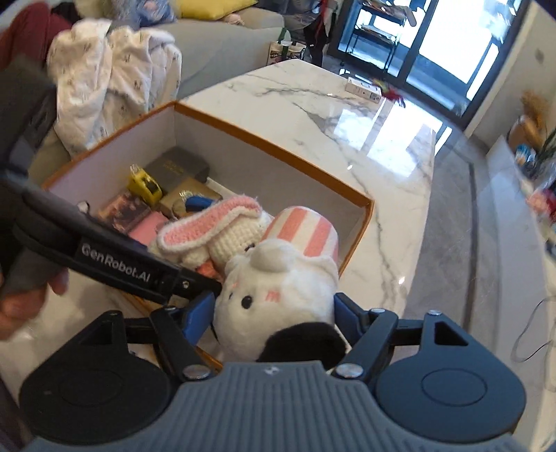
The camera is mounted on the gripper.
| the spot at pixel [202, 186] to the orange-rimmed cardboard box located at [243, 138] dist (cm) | 8.1 |
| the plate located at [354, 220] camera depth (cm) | No plate in view |
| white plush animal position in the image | [278, 288] |
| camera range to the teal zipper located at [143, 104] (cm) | Not in this picture |
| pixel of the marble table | [365, 138] |
